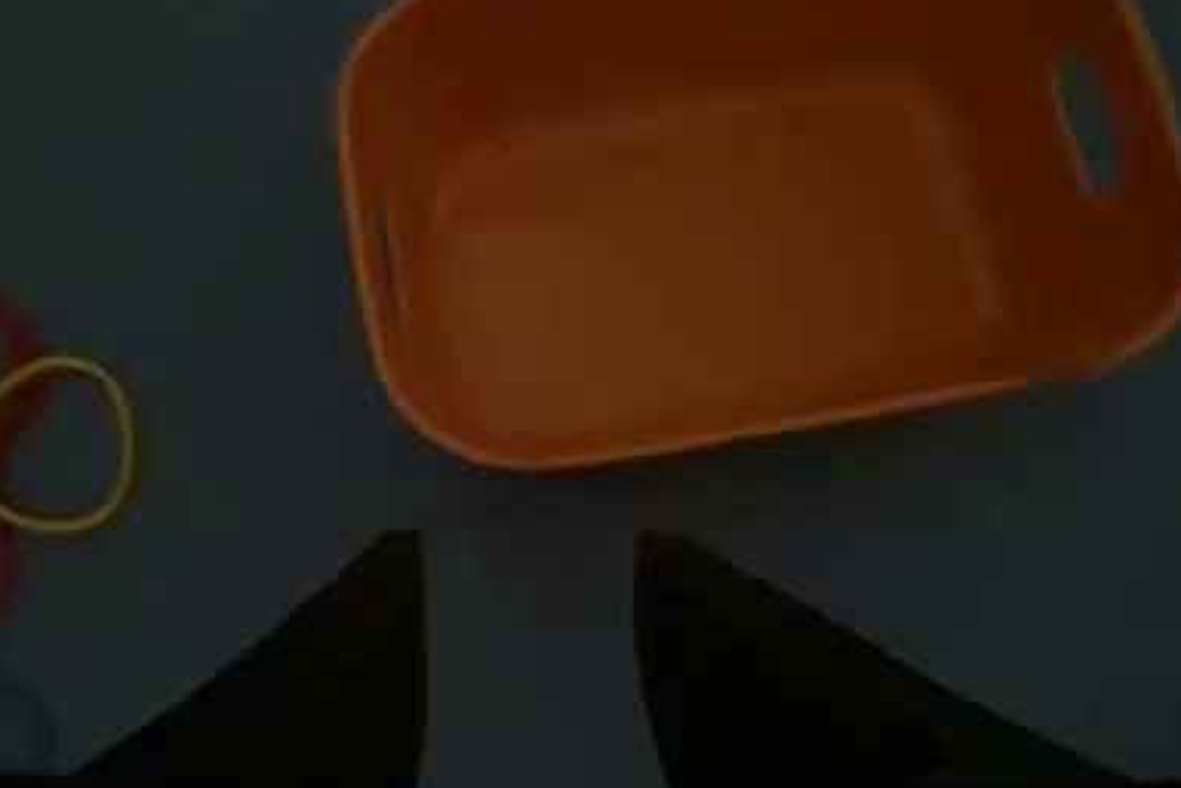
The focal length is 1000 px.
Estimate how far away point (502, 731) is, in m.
0.23
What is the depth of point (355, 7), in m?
0.28
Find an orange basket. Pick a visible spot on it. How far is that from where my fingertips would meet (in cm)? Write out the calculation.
Where the fingertips would meet: at (543, 570), depth ~ 10.9 cm
Orange basket: at (739, 210), depth ~ 24.8 cm
Ahead = object depth - fingertip depth = 24.8 - 10.9 = 13.9 cm
Right of the fingertips ~ 6.2 cm
Down from the fingertips ~ -6.6 cm
Total distance = sqrt(ahead**2 + right**2 + down**2) = sqrt(13.9**2 + 6.2**2 + (-6.6)**2) = 16.6 cm
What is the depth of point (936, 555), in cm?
22.9
